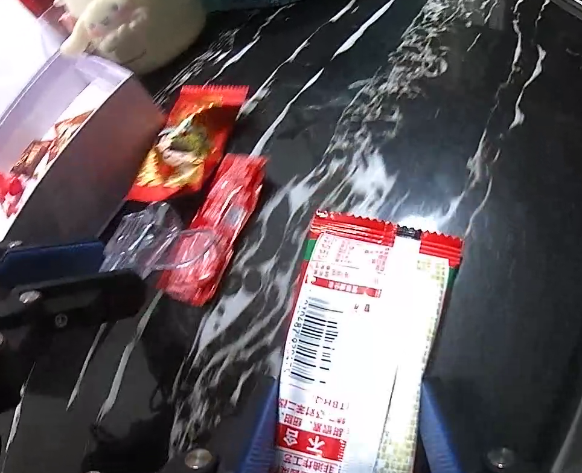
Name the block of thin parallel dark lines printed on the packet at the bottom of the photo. a barcode
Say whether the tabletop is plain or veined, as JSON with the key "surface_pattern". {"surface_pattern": "veined"}
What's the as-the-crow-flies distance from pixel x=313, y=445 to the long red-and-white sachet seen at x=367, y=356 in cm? 3.4 centimeters
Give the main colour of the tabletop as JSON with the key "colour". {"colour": "black"}
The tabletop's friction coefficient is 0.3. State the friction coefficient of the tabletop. The tabletop's friction coefficient is 0.3.
